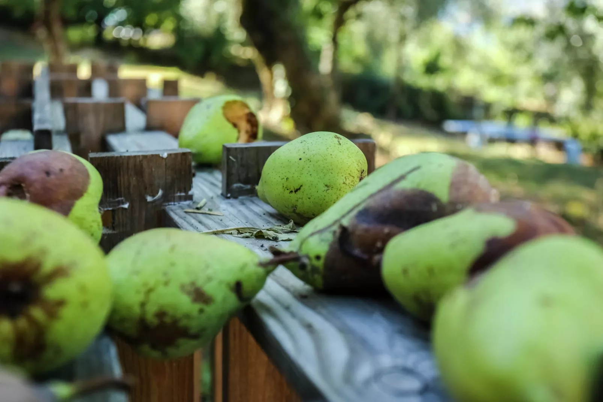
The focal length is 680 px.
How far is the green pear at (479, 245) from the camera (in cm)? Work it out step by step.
Endpoints: (389, 292), (538, 204)
Actual size ≈ 7.6 cm
Size in pixels = √((538 − 389)² + (292 − 204)²) = 173 px
Depth = focal length × actual size / size in pixels = 680 × 7.6 / 173 = 29.9 cm
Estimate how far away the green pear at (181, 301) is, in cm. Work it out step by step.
Endpoints: (107, 266), (275, 266)
Actual size ≈ 7.8 cm
Size in pixels = 275 − 107 = 168 px
Depth = focal length × actual size / size in pixels = 680 × 7.8 / 168 = 31.6 cm
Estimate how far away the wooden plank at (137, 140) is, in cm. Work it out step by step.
Endpoints: (106, 142), (177, 139)
Actual size ≈ 6.9 cm
Size in pixels = √((177 − 106)² + (142 − 139)²) = 71 px
Depth = focal length × actual size / size in pixels = 680 × 6.9 / 71 = 66.1 cm
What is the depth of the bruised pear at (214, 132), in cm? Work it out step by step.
Endpoints: (180, 147), (247, 103)
Actual size ≈ 7.5 cm
Size in pixels = √((247 − 180)² + (147 − 103)²) = 80 px
Depth = focal length × actual size / size in pixels = 680 × 7.5 / 80 = 63.8 cm
